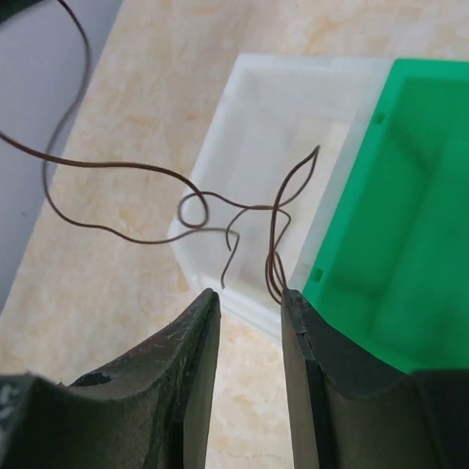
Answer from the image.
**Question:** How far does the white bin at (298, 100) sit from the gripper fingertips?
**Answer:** Approximately 20.5 centimetres.

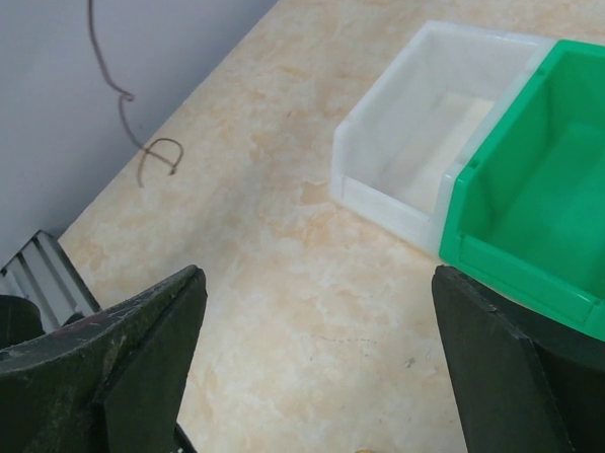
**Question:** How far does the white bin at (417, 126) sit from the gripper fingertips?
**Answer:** Approximately 31.8 centimetres.

